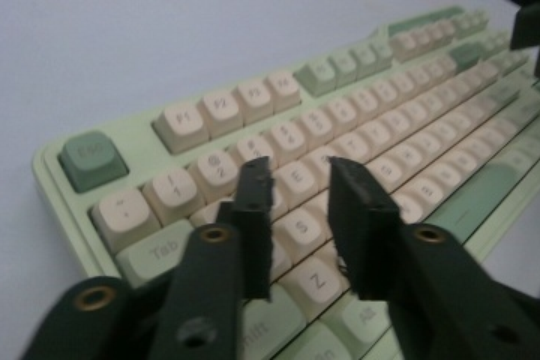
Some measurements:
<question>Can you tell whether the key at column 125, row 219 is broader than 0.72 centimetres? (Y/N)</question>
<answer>Y</answer>
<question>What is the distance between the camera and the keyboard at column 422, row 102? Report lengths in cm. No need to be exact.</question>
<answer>about 19 centimetres</answer>
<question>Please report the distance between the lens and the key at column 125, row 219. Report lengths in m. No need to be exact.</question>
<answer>about 0.11 metres</answer>
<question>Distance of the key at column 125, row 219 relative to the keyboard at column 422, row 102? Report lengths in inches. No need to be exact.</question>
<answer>about 7 inches</answer>
